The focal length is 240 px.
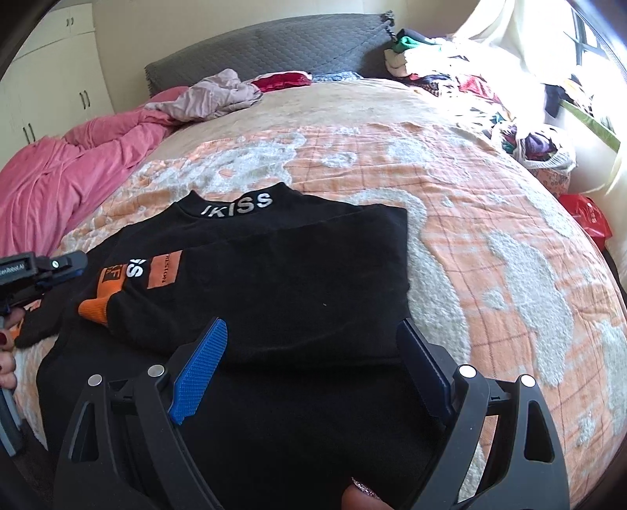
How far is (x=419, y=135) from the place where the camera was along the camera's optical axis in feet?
1.442

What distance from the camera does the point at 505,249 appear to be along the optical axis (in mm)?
199

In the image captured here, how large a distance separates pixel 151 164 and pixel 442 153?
668 millimetres

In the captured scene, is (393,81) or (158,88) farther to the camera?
(158,88)

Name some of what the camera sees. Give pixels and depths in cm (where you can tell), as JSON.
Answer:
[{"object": "pink blanket", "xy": [58, 176]}, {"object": "grey headboard", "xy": [267, 46]}, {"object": "pale crumpled garment", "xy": [219, 94], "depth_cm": 85.6}]

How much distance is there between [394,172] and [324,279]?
225mm

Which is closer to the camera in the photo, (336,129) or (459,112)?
(336,129)

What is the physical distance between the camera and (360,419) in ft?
0.387

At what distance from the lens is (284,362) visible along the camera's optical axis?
0.146 metres

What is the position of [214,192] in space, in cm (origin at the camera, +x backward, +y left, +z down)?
(-34.8, 15.5, -10.2)

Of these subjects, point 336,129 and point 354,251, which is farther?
point 336,129

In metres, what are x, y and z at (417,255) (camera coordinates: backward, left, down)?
(-0.212, -0.100, -0.002)

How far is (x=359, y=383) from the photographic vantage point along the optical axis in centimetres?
13.5

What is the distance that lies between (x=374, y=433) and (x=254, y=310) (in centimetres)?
12.5

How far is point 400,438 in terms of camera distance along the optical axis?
0.104 m

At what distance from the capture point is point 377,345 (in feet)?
0.470

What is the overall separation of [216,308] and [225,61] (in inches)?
83.84

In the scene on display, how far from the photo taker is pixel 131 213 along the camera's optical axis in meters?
0.354
